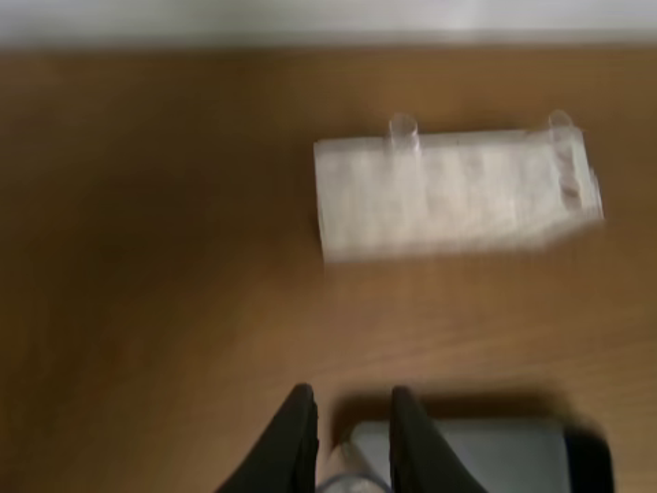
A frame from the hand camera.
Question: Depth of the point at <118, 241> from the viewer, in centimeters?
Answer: 36.4

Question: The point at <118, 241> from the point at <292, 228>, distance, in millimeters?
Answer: 139

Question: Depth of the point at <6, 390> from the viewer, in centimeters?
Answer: 34.0

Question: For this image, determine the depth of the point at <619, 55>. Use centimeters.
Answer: 39.7

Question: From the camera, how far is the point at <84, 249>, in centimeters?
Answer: 36.3

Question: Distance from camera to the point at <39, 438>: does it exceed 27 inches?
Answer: no

